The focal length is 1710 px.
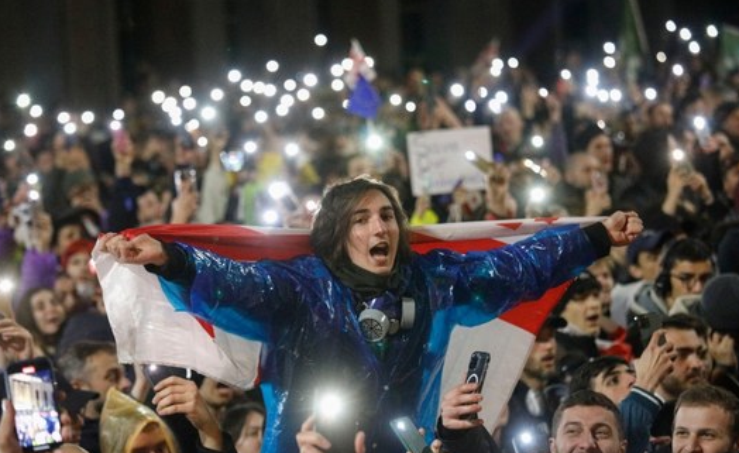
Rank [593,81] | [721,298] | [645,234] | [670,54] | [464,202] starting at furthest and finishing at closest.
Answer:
[670,54], [593,81], [464,202], [645,234], [721,298]

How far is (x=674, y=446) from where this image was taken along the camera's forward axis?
5839mm

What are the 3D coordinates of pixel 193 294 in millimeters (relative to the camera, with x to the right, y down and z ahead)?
(-534, 206, 5198)

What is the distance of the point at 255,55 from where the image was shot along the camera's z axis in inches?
1112

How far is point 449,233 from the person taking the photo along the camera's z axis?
20.7 feet

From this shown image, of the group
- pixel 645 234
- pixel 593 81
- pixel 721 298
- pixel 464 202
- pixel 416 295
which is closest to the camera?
pixel 416 295

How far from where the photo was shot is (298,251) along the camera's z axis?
594cm

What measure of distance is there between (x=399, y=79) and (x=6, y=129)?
914cm

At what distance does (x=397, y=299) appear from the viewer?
5.41 metres

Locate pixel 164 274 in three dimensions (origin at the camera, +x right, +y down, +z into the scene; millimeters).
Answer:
(-617, 144, 5139)

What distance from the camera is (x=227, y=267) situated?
5267mm

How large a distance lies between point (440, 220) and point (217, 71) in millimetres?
16878

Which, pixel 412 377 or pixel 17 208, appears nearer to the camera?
pixel 412 377

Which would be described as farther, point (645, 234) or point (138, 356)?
point (645, 234)

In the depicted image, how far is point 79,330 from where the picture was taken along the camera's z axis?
324 inches

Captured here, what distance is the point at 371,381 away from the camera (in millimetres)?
5347

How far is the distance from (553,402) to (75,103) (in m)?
18.4

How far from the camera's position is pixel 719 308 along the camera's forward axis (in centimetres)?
766

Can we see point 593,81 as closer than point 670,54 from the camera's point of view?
Yes

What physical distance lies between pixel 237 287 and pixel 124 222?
6.90 m

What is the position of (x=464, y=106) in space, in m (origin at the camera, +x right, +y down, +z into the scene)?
(0.88, -1.11, 15.78)

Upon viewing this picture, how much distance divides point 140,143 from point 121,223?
412 cm

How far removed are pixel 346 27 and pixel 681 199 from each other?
17729 mm
